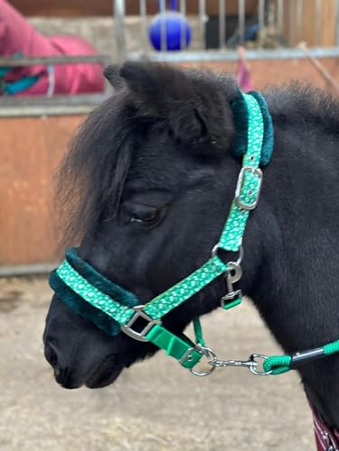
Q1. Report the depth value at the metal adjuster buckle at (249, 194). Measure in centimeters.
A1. 109.7 centimetres

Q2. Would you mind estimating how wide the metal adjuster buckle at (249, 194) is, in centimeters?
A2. 3.1 centimetres

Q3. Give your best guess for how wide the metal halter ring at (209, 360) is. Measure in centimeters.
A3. 4.1 centimetres

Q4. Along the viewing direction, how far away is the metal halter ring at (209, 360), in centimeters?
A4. 122.3 centimetres

